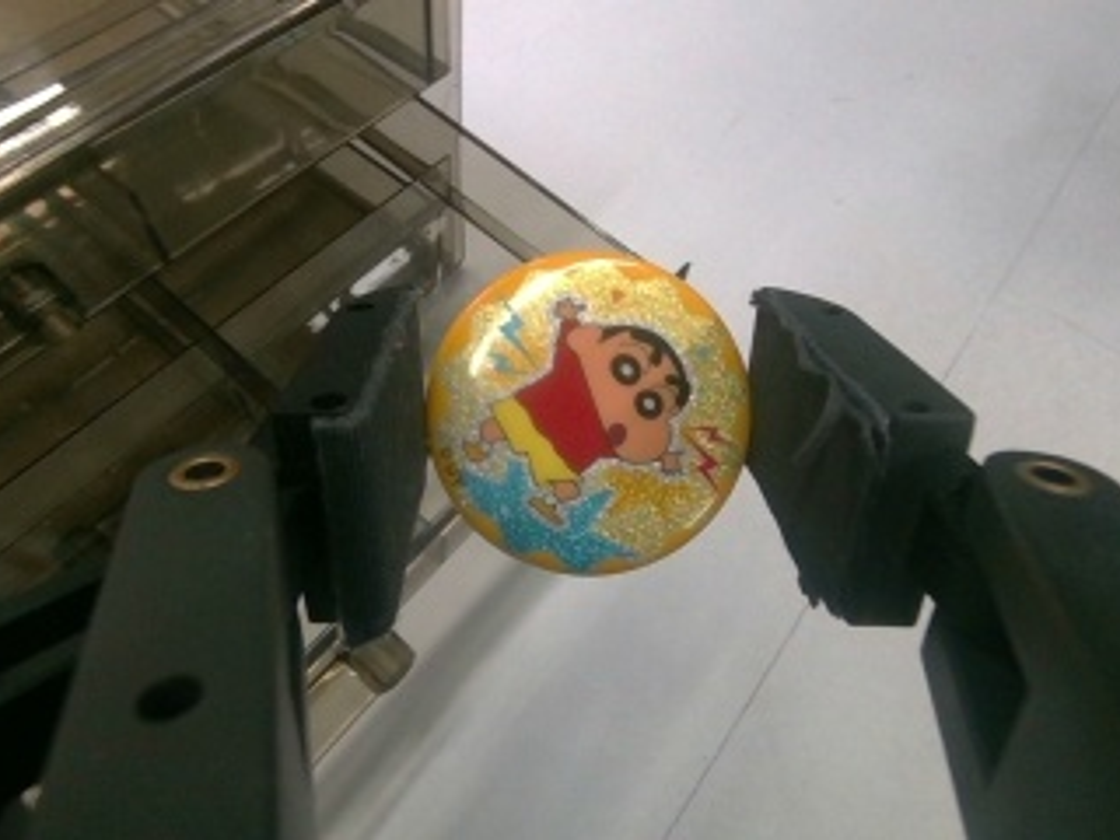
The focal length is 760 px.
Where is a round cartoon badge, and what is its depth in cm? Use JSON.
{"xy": [589, 414], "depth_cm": 9.2}
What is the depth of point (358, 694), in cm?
13.1
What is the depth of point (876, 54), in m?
0.315
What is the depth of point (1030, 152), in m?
0.292
